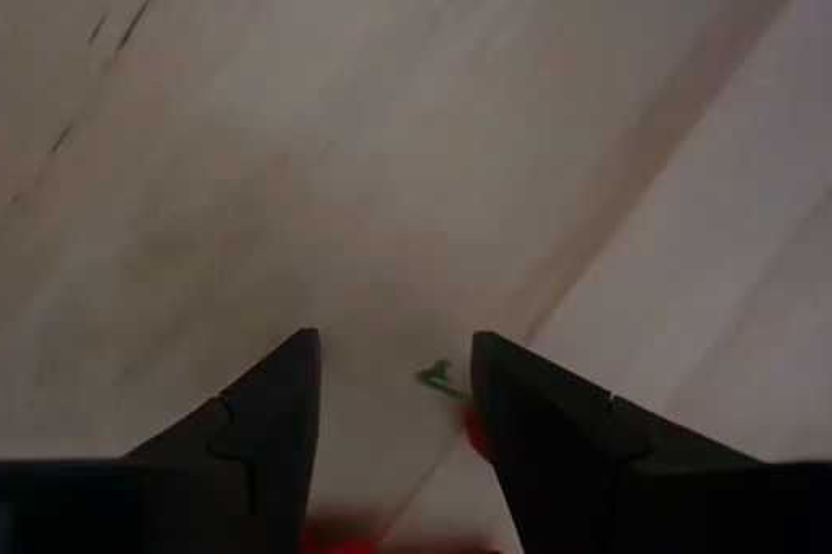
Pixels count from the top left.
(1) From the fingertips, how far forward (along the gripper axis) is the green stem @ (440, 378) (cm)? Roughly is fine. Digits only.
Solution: 1
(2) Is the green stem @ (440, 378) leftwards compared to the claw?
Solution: No.
